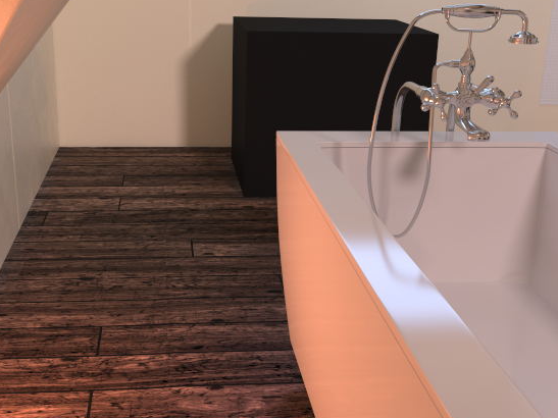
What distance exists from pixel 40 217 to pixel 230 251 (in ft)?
2.98

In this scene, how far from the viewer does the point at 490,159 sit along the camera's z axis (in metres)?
2.41

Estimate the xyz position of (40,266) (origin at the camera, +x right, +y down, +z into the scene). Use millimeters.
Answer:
(-866, 210, 3283)

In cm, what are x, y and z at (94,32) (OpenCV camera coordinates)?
(-101, -97, 501)

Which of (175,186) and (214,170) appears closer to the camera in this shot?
(175,186)

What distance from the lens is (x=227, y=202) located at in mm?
4165

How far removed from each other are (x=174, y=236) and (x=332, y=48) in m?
1.14

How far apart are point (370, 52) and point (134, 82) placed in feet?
5.23

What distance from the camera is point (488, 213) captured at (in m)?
2.42

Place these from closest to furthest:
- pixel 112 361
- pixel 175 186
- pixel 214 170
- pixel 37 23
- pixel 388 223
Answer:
pixel 37 23 < pixel 388 223 < pixel 112 361 < pixel 175 186 < pixel 214 170

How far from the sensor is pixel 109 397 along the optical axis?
236 cm

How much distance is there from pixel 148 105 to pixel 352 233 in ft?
12.3

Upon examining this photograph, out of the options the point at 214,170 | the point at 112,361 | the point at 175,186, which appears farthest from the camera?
the point at 214,170

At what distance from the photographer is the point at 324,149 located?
2344mm

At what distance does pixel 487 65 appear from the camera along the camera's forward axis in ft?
17.5

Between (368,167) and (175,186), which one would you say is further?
(175,186)

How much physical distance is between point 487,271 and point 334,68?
6.22ft

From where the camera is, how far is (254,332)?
2.77m

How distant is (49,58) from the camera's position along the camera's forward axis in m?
4.83

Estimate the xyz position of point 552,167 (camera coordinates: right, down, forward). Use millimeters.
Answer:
(720, -108, 2377)

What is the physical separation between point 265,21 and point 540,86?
1.88 metres

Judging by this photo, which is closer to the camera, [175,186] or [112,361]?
[112,361]

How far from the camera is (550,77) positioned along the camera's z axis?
5.41 metres
